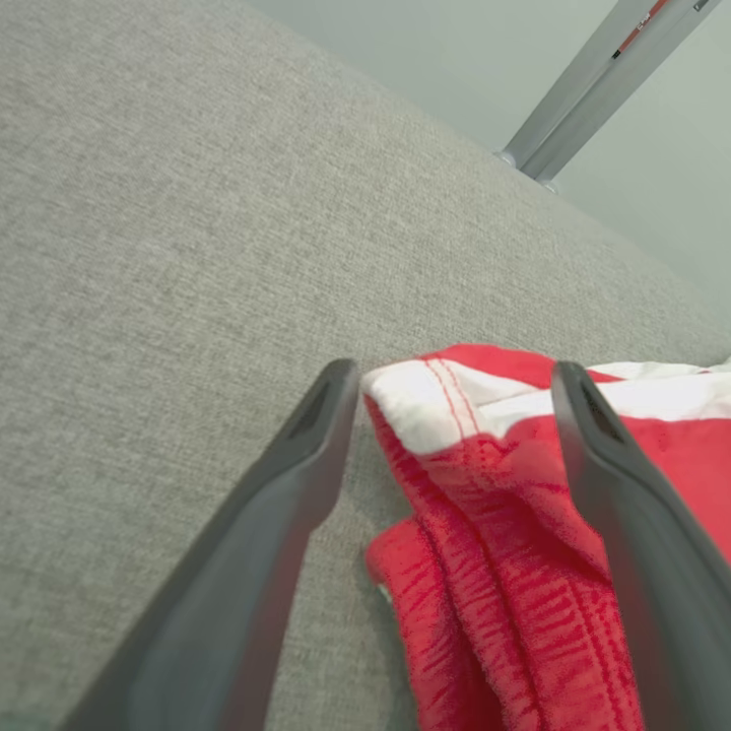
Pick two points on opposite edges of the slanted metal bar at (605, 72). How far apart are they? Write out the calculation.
Physical span ≈ 7.7 cm
Endpoints: (579, 48), (630, 96)
Span in pixels = √((630 - 579)² + (96 - 48)²) = 70 px
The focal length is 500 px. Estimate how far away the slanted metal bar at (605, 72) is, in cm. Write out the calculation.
Distance from the camera = focal length · physical span / span in pixels = 500 · 7.7 / 70 = 55.0 cm
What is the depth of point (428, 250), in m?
0.199
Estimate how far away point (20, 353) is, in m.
0.106
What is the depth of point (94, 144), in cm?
14.4
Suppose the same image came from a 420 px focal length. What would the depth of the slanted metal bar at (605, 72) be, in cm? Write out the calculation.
Distance from the camera = focal length · physical span / span in pixels = 420 · 7.7 / 70 = 46.2 cm
